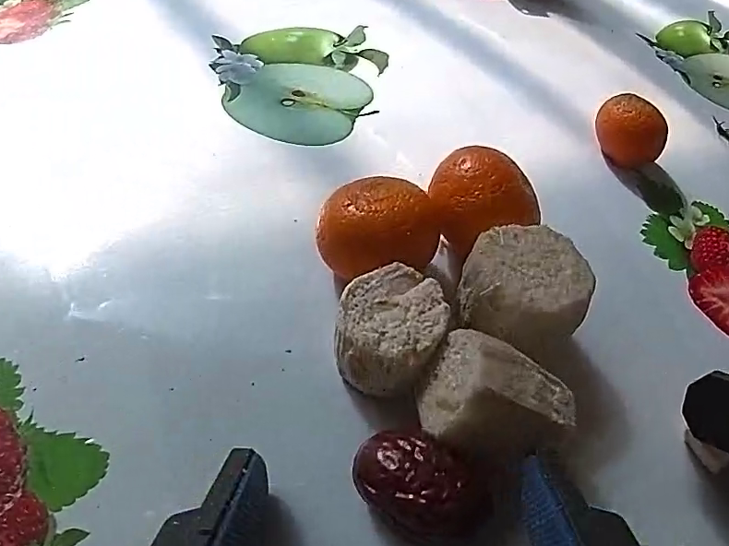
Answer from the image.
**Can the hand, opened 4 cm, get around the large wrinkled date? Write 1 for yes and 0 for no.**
1

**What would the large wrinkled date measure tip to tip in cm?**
Around 3.1 cm.

